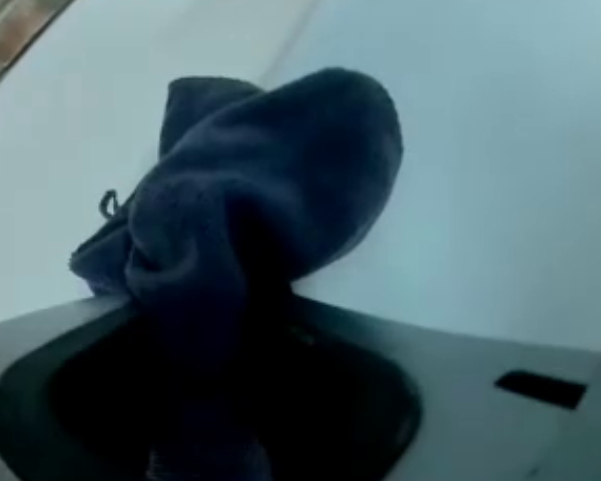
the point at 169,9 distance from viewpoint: 22.1 cm
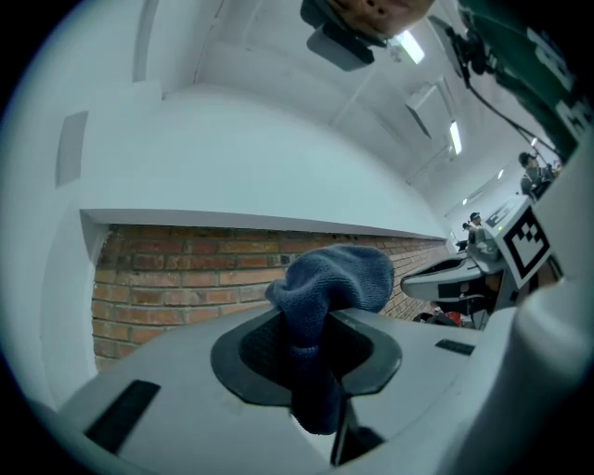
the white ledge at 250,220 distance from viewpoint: 44.4 cm
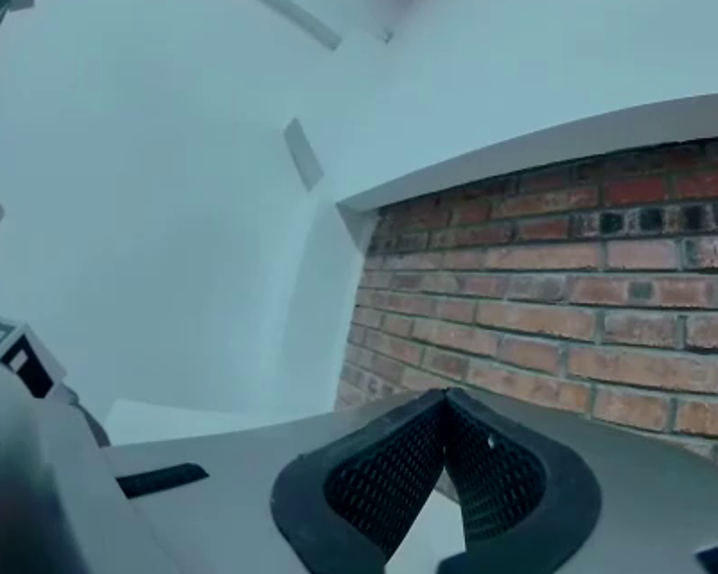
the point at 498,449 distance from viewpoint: 7.1 cm
